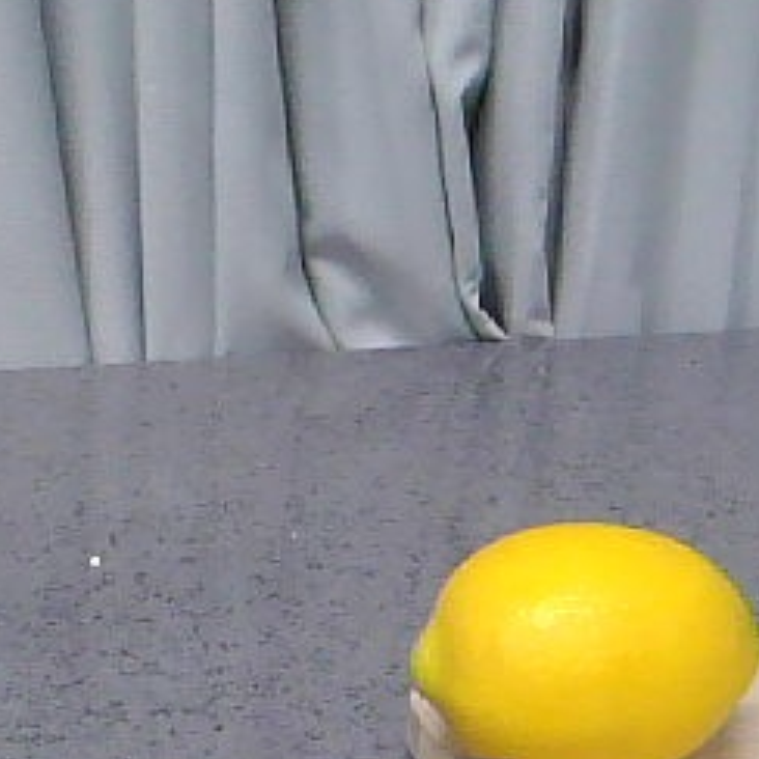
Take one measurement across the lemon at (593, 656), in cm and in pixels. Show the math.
Real span ≈ 7.6 cm
Edges: (446, 583), (724, 722)
Span in the image = √((724 - 446)² + (722 - 583)²) = 311 px
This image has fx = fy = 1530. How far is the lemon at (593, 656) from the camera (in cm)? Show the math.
Depth = focal length · real span / span in the image = 1530 · 7.6 / 311 = 37.4 cm
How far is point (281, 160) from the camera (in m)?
0.706
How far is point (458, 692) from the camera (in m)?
0.368
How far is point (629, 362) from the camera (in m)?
0.754
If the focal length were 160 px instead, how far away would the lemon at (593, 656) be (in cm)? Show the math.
Depth = focal length · real span / span in the image = 160 · 7.6 / 311 = 3.9 cm
